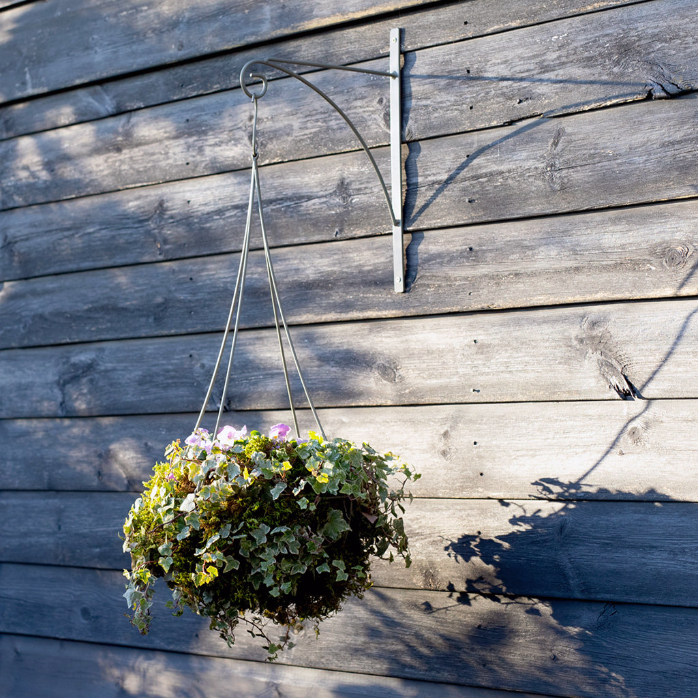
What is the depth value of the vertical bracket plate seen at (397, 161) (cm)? ~133.2 centimetres.
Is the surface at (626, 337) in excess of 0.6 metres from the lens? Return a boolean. True
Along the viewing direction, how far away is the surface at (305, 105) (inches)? ~55.5 inches.
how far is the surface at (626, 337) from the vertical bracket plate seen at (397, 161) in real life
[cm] ~36.6 centimetres.
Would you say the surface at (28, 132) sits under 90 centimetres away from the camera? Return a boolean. False
